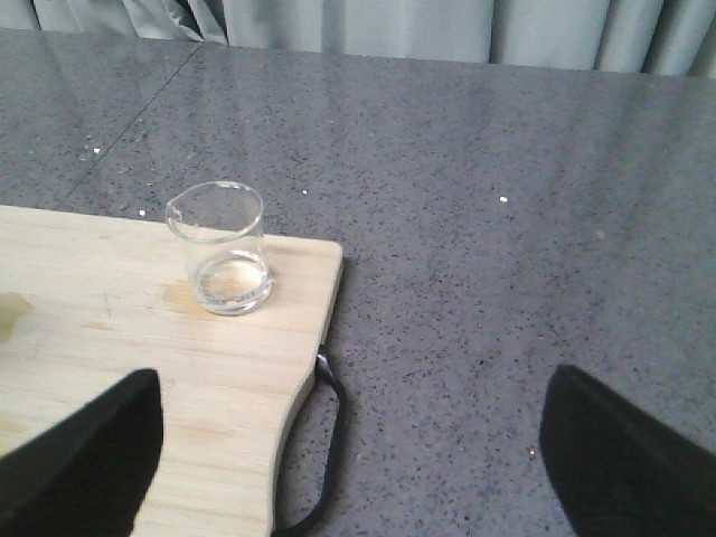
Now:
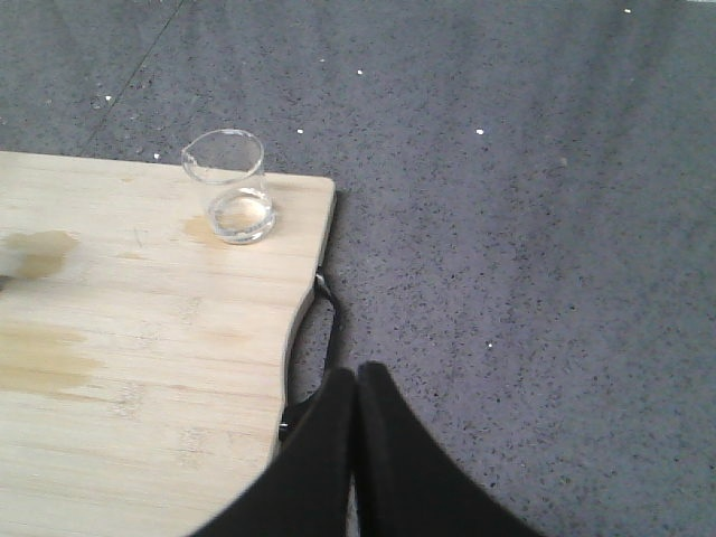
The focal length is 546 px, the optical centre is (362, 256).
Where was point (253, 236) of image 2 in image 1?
[245, 306]
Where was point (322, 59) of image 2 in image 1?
[331, 121]
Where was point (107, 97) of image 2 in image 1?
[96, 150]
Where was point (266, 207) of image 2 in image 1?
[262, 272]
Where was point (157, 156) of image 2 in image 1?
[142, 212]
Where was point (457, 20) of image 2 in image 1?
[473, 88]
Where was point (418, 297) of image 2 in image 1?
[441, 386]
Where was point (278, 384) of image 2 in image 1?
[263, 500]
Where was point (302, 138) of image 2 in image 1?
[307, 199]
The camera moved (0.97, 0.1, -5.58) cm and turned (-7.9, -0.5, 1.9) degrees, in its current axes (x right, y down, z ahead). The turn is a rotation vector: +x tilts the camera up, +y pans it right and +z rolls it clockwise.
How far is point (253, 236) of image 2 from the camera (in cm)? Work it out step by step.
In image 1: (245, 306)
Lens distortion: small
Without the rotation = (245, 306) rotated by (7.9, 0.5, -1.9) degrees = (251, 234)
Parallax in x = 251 - 253 = -2 px, too small to triangulate
Depth by eye ≈ 36.1 cm
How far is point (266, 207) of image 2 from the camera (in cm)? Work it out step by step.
In image 1: (262, 272)
Lens distortion: small
Without the rotation = (262, 272) rotated by (7.9, 0.5, -1.9) degrees = (266, 200)
Parallax in y = 200 - 207 = -7 px, too small to triangulate
Depth by eye ≈ 35.8 cm
